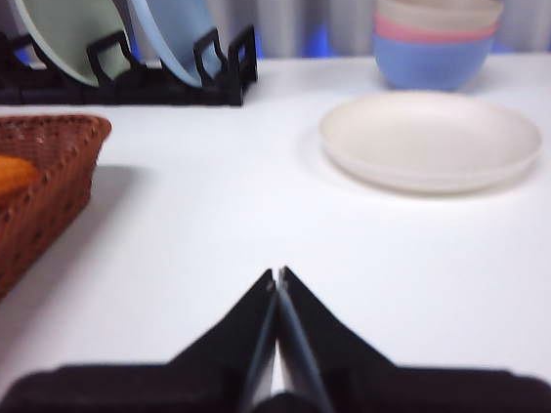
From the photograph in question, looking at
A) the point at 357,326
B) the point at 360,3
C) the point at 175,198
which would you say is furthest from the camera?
the point at 360,3

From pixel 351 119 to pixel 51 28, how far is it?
0.40 metres

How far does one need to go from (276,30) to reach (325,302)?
1.965 feet

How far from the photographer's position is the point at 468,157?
41.7 centimetres

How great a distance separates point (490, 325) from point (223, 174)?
26.3cm

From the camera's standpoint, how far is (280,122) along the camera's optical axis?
526mm

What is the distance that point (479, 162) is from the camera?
40.8 centimetres

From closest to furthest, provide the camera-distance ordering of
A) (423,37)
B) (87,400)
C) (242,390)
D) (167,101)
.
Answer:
(87,400), (242,390), (423,37), (167,101)

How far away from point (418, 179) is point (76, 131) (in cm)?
29.2

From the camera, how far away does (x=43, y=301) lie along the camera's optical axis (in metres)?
0.29

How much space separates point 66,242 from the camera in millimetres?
342

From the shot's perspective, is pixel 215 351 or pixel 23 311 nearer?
pixel 215 351

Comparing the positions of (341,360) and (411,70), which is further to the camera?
(411,70)

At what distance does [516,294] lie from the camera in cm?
27.6

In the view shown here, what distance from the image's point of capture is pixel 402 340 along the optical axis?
250mm

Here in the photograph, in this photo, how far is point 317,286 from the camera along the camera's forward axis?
0.950ft

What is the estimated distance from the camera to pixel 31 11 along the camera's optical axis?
526 millimetres

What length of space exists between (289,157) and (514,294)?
242mm

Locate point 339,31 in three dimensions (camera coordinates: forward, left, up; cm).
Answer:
(74.0, -10.8, 29.7)

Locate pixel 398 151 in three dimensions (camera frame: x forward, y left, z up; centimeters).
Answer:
(43.6, -12.2, 5.5)

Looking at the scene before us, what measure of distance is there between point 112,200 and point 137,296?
13.3 cm

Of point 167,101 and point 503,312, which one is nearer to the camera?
point 503,312

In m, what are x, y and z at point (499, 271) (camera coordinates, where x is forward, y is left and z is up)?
(0.292, -0.148, -0.043)
